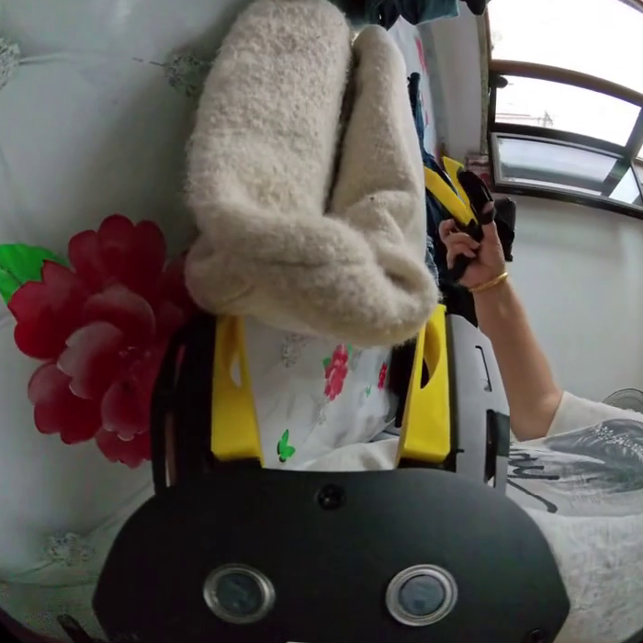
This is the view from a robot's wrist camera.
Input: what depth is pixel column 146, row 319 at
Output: roughly 12.2 centimeters
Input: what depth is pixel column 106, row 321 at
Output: roughly 10.1 centimeters
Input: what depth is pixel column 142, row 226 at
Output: roughly 10.9 centimeters
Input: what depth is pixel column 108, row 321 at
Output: roughly 10.3 centimeters
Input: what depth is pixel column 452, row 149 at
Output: roughly 162.4 centimeters
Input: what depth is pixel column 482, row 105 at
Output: roughly 115.9 centimeters
